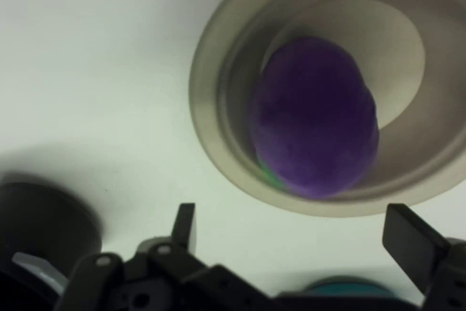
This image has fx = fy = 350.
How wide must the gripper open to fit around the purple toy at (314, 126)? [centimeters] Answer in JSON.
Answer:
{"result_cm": 5.8}
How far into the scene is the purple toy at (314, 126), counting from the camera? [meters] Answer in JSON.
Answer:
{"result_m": 0.151}
